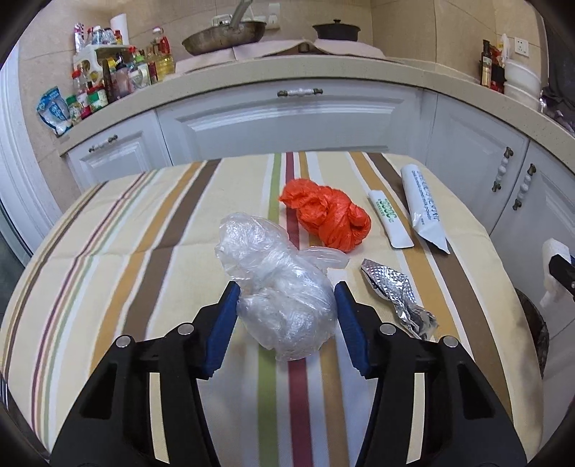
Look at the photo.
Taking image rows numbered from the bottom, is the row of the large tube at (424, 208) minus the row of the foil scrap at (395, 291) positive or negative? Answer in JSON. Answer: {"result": "positive"}
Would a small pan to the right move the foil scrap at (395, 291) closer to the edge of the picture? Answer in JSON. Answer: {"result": "no"}
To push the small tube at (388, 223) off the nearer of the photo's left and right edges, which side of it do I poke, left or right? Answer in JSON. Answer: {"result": "left"}
